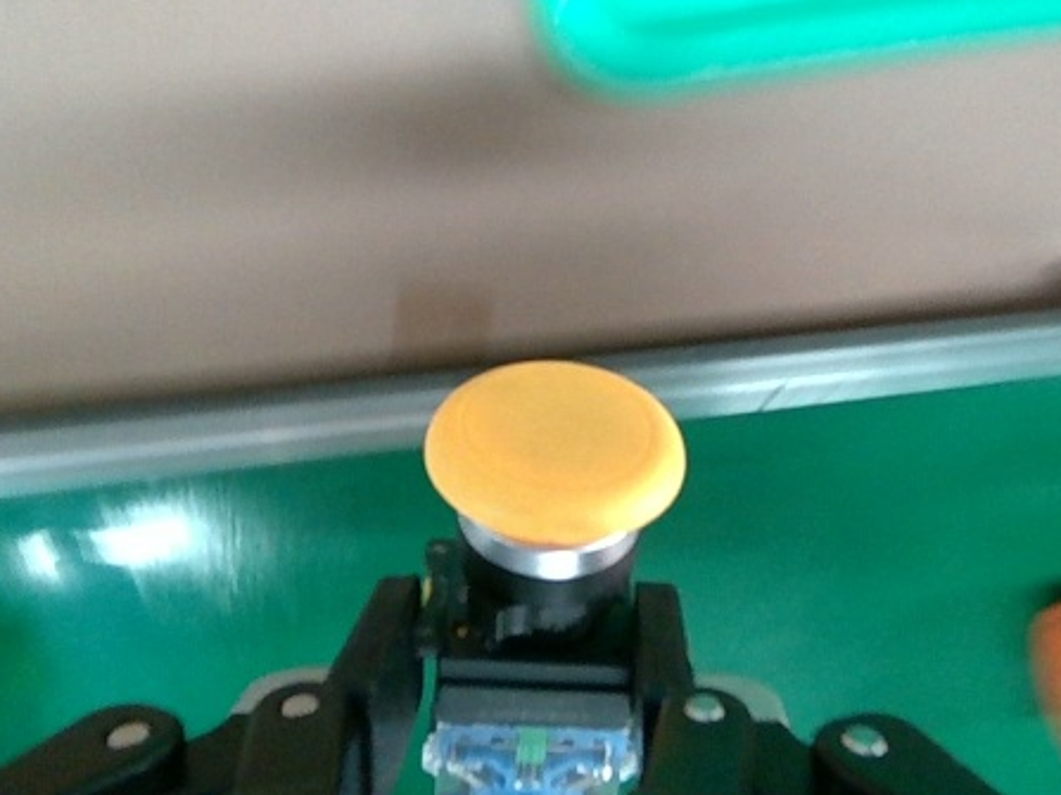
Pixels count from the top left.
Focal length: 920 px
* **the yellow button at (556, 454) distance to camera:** 5.3 in
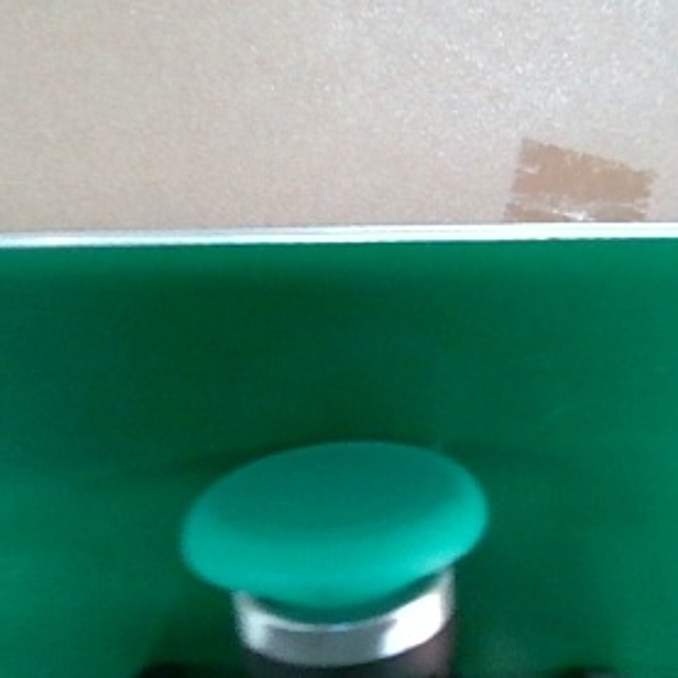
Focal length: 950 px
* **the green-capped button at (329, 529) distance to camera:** 4.7 in
